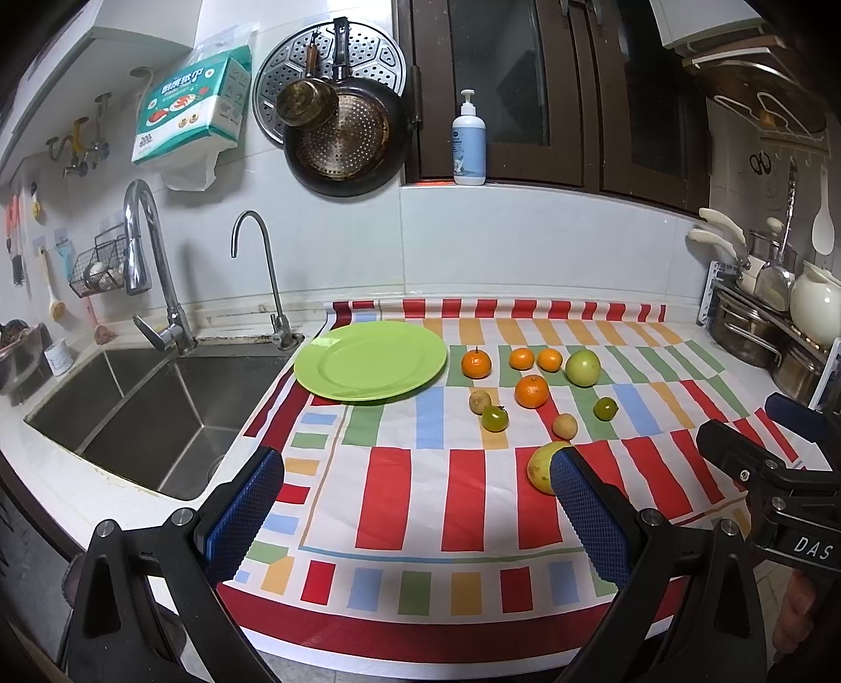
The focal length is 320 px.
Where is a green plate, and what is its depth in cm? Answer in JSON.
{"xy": [383, 359], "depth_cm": 47.8}
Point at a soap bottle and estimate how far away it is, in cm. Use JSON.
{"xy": [468, 129], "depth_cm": 45.3}
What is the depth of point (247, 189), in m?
0.512
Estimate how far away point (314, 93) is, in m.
0.345
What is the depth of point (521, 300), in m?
0.580
